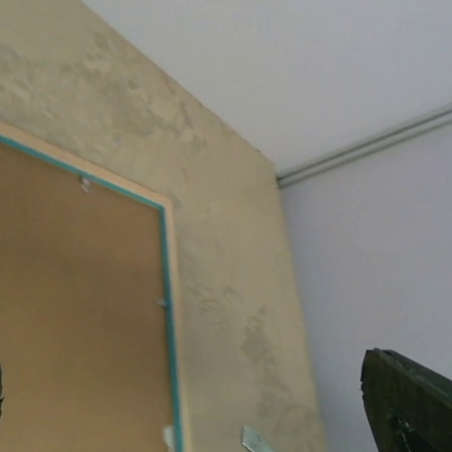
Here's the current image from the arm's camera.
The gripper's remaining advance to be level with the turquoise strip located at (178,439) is 19.0 cm.
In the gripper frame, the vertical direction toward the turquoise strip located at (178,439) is down.
